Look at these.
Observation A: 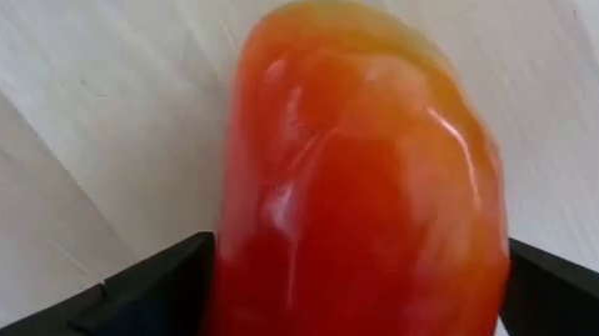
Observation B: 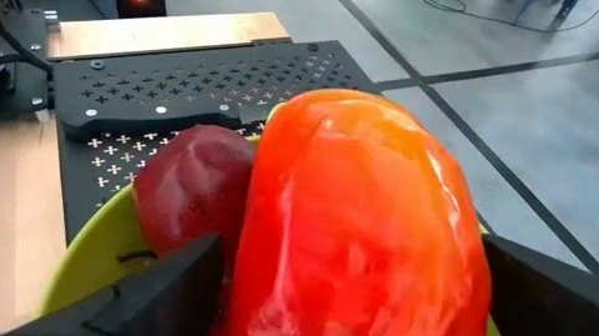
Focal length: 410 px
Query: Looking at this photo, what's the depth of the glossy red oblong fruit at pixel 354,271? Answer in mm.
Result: 72mm
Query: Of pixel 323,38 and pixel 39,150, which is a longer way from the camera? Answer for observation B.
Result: pixel 323,38
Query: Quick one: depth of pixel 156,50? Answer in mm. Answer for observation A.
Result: 105mm
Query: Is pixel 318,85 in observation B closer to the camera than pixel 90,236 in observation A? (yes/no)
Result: no
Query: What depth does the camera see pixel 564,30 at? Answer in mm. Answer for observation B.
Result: 2945mm
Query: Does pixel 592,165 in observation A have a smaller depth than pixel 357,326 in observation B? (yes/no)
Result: no
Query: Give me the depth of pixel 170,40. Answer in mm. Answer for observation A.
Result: 105mm
